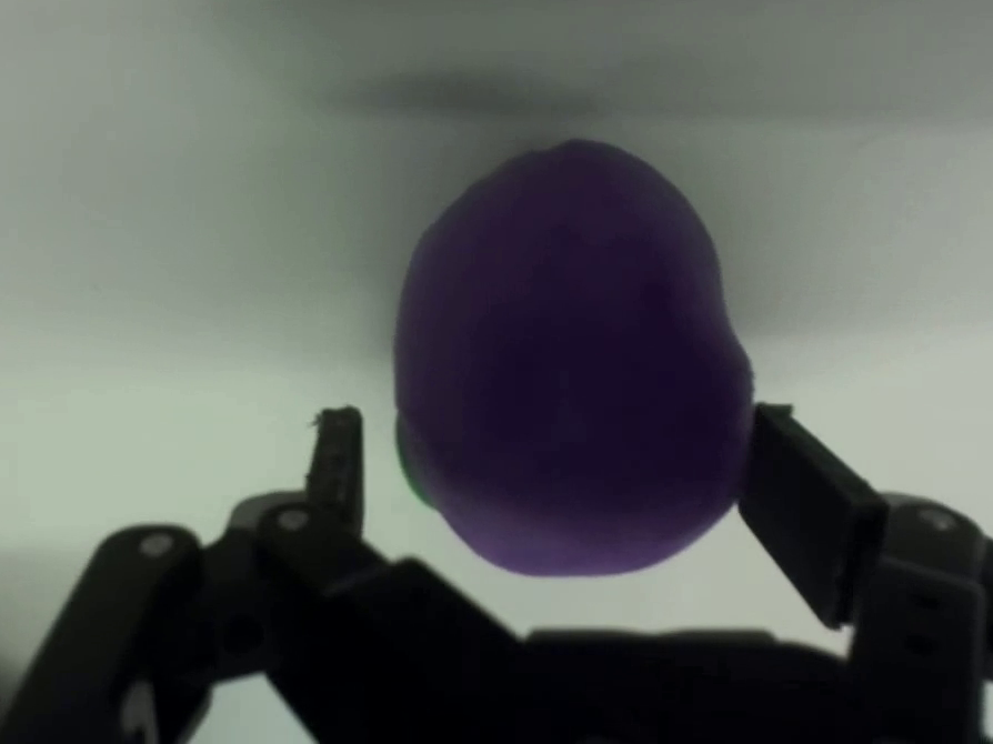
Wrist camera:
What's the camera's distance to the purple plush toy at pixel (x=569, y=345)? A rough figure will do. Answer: 13cm
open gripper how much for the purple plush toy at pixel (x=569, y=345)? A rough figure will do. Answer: 6cm
